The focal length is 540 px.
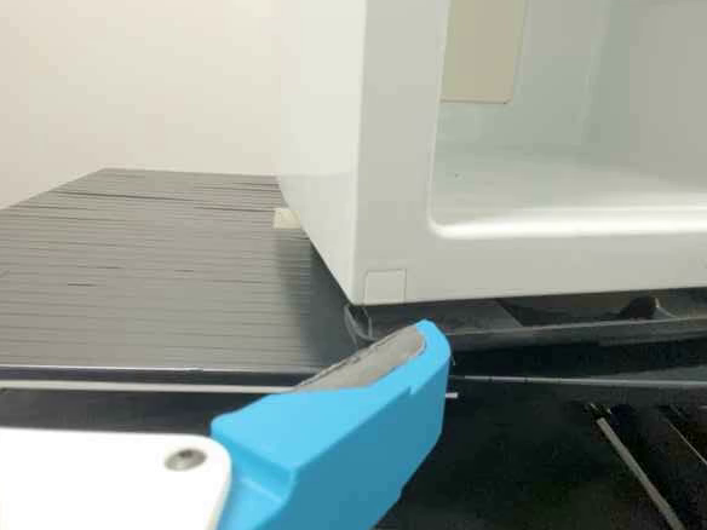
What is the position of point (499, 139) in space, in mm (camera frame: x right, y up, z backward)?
(151, 130, -567)

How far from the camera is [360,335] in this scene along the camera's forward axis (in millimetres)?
243

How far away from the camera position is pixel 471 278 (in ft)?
0.823

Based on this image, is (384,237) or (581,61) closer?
(384,237)

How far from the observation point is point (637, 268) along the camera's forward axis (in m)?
0.264

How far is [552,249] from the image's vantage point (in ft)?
0.832

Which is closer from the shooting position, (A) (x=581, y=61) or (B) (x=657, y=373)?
(B) (x=657, y=373)

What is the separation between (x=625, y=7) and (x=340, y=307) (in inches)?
16.18

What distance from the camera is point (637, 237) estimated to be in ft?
0.849

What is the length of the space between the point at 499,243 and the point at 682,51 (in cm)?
32.2

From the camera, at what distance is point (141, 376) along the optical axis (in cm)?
26.7

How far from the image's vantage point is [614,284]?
0.873 ft

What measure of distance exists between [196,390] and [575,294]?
0.198m

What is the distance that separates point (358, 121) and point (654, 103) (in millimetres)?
368

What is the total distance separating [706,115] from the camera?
1.356 feet

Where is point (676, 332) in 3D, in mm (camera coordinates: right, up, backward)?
(163, -34, -276)

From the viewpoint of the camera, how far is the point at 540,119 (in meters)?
0.563

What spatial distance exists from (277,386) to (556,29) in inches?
18.15

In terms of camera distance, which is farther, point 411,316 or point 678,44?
point 678,44

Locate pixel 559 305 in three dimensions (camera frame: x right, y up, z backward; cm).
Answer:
(10.7, -2.1, -28.3)

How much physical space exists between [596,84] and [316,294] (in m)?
0.388
